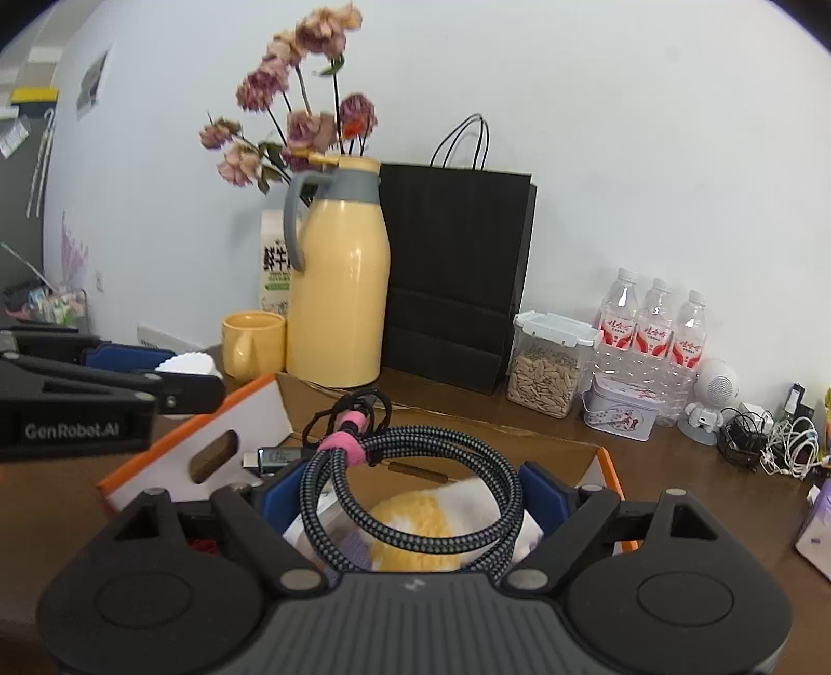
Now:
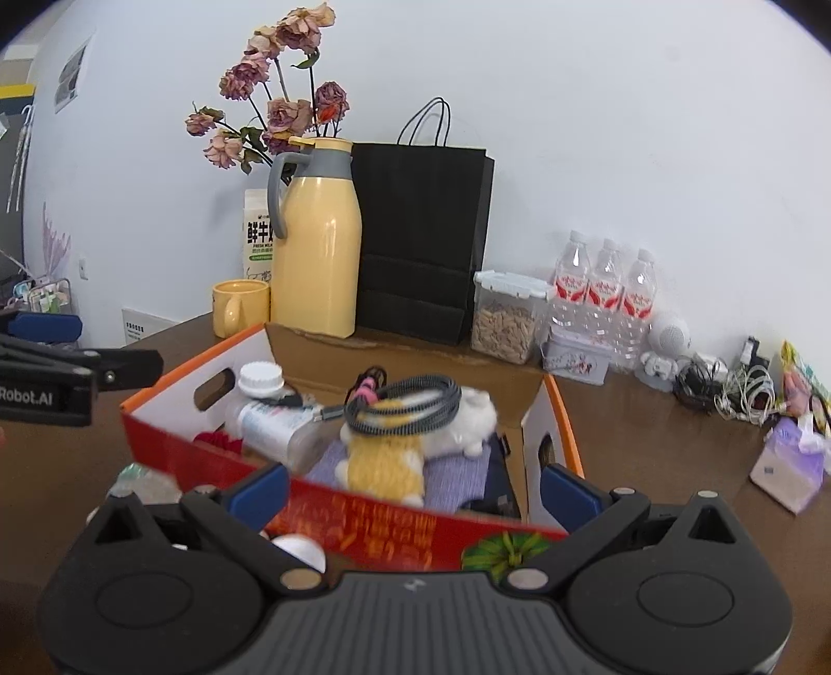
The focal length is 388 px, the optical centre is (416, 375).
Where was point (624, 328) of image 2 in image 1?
[670, 377]
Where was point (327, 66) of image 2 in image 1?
[351, 75]
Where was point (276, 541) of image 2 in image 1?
hidden
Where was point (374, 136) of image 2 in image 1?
[403, 154]
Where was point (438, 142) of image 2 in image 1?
[475, 164]
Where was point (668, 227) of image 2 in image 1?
[719, 265]
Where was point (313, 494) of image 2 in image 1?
hidden
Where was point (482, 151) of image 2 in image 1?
[526, 177]
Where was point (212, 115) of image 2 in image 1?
[229, 127]
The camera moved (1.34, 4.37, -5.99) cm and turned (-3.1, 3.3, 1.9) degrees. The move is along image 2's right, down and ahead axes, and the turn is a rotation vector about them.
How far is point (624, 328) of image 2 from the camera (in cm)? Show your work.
Same point in image 1: (670, 377)
Lens distortion: too large to triangulate
Estimated depth ~ 59.4 cm
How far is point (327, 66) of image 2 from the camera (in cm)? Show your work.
Same point in image 1: (351, 75)
Lens distortion: too large to triangulate
Estimated depth ~ 62.1 cm
